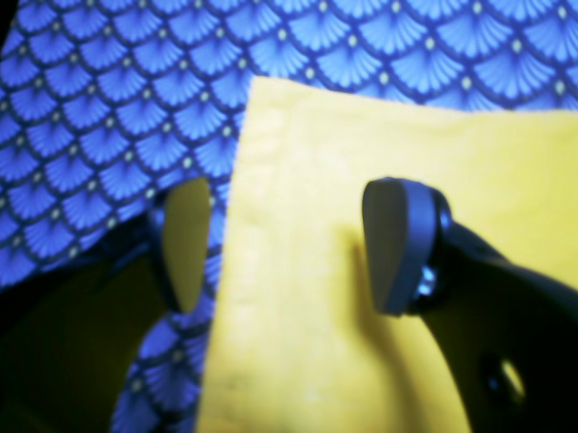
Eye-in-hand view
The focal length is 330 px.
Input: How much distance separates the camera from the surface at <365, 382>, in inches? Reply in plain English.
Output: Seen from the camera, the surface at <365, 382> lies at a depth of 5.5 inches.
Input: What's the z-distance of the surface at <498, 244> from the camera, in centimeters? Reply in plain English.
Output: From the viewpoint of this photo, the surface at <498, 244> is 13.9 centimeters away.
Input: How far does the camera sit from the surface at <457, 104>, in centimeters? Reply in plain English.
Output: The distance between the lens and the surface at <457, 104> is 15.4 centimeters.
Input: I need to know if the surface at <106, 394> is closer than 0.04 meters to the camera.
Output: nope
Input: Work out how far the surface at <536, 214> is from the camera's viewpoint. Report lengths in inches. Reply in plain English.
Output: The distance from the camera to the surface at <536, 214> is 5.5 inches.
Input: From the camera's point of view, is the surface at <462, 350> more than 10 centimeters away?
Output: nope
